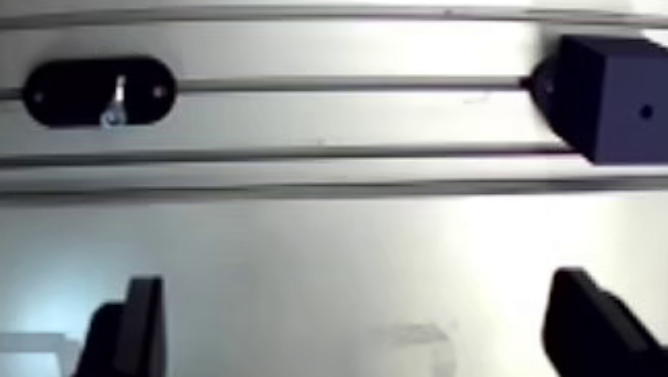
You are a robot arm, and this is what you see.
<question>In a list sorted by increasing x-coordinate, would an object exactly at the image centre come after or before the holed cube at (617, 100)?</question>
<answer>before</answer>
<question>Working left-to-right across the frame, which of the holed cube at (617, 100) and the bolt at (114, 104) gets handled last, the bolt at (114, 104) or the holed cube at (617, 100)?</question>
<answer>the holed cube</answer>
